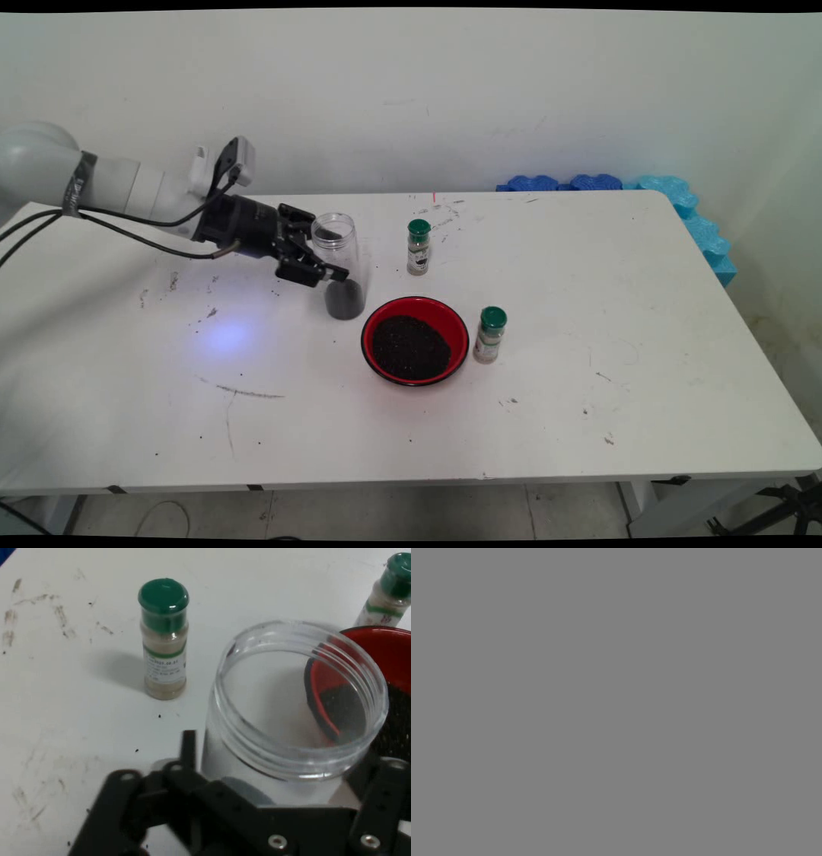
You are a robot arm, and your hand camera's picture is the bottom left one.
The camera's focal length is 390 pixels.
**Question:** With the gripper opened to 6 cm, will the green-capped spice bottle at x=164, y=638 fit between the fingers? (Y/N)
**Answer:** Y

